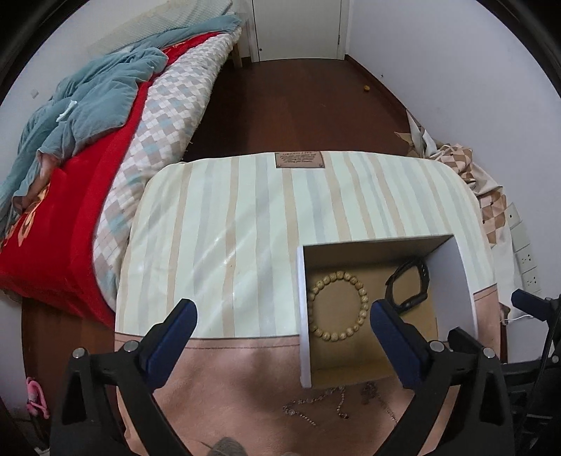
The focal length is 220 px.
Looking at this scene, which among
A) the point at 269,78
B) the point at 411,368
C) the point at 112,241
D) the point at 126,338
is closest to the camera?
the point at 411,368

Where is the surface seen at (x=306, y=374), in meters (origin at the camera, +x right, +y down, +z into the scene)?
(0.019, 0.104, 0.139)

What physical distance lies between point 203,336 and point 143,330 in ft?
0.297

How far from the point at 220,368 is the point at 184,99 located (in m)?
0.610

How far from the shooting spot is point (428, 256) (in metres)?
0.227

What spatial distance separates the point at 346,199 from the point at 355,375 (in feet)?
0.730

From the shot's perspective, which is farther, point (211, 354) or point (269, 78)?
point (269, 78)

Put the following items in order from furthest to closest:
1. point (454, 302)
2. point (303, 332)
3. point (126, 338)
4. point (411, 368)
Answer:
point (126, 338) → point (454, 302) → point (303, 332) → point (411, 368)

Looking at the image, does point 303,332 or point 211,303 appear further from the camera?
point 211,303

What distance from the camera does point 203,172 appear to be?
319 millimetres

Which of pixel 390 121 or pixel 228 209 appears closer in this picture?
pixel 228 209

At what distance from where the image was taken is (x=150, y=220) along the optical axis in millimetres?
283

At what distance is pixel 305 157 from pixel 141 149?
12.77 inches

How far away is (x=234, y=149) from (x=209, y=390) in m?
1.025

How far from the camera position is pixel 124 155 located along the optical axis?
320mm

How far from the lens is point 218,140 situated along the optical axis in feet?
3.369

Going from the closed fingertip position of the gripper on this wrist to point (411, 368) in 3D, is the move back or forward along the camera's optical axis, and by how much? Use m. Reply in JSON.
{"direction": "back", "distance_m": 0.070}

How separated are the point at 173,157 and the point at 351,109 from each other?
1.195 metres

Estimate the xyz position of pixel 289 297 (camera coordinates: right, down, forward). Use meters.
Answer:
(0.007, 0.067, 0.234)

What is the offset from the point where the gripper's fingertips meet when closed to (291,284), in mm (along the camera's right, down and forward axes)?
(11, 18, 110)

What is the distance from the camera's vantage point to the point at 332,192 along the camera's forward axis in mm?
292

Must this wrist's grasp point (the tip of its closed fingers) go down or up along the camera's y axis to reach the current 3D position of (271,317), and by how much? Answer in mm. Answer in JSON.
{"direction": "down", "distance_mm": 52}

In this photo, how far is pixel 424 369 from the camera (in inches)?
2.16

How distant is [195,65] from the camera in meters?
0.555

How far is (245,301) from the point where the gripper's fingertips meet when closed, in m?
0.116

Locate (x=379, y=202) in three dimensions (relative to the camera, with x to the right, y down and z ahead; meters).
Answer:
(0.139, -0.051, 0.285)

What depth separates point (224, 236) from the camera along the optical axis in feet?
0.880
